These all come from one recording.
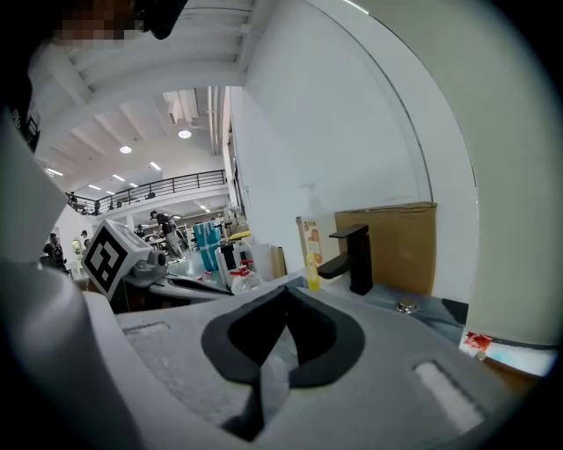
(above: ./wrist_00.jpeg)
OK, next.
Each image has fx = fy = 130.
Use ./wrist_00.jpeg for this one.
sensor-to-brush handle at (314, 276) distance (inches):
7.8
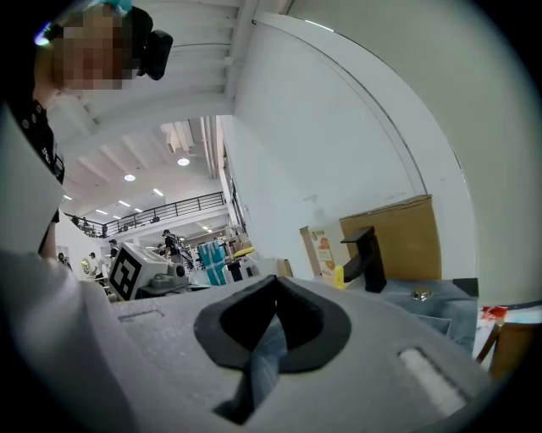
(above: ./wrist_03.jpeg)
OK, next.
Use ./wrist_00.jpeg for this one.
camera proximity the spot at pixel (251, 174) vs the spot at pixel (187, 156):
spot at pixel (251, 174)
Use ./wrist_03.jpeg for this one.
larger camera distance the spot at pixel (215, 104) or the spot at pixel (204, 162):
spot at pixel (204, 162)
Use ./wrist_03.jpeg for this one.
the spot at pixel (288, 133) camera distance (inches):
25.0
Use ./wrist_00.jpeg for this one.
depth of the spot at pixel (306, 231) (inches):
16.1
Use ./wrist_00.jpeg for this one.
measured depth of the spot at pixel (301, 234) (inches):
28.8
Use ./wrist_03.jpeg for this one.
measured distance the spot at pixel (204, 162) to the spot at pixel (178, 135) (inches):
67.5
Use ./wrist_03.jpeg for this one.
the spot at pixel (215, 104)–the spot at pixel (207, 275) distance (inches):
105.3
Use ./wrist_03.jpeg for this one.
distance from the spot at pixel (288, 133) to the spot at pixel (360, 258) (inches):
26.7
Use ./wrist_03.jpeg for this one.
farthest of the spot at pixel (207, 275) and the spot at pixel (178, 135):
spot at pixel (178, 135)
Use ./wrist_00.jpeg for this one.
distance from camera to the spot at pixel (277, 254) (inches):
43.5
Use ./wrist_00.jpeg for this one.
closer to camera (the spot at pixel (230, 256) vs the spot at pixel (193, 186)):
spot at pixel (230, 256)
